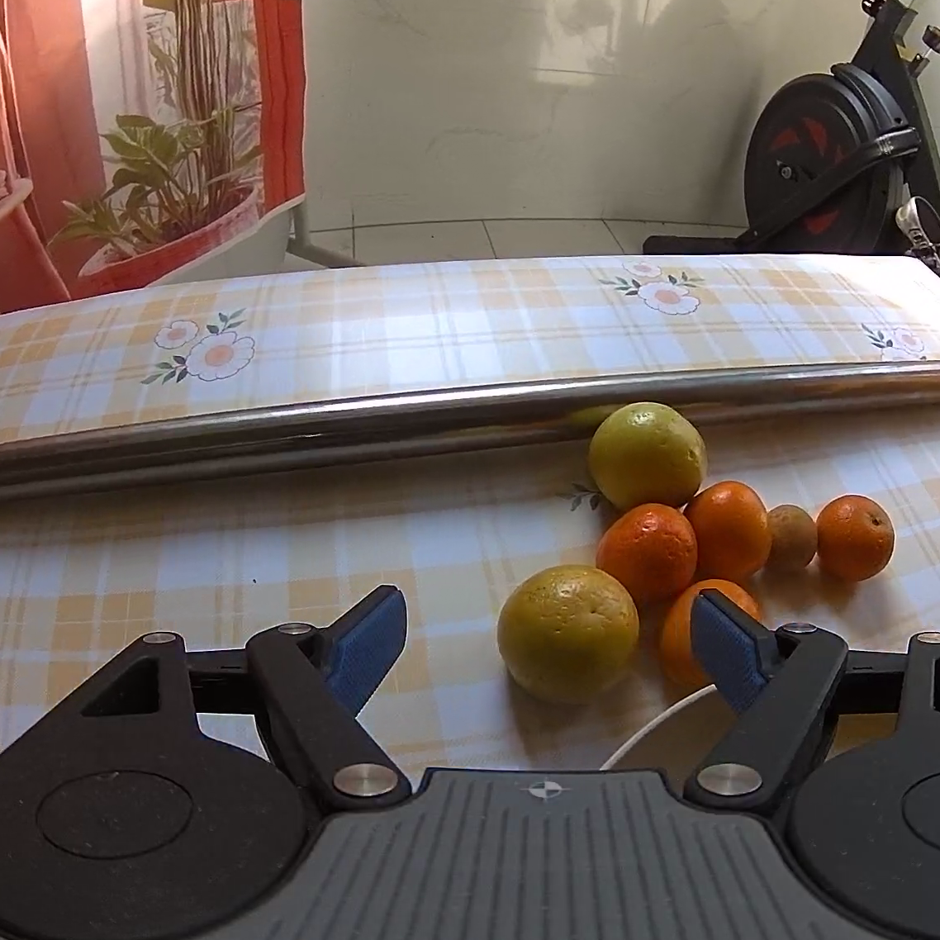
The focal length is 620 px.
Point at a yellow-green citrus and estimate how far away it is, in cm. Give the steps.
Location: (567, 631)
Edge pixels: (496, 634), (639, 634)
Apparent size = 639 - 496 = 143 px
Actual size ~ 4.4 cm
Distance = focal length * actual size / apparent size = 620 * 4.4 / 143 = 19.1 cm
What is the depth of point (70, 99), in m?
0.494
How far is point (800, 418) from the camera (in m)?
0.308
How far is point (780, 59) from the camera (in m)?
1.151
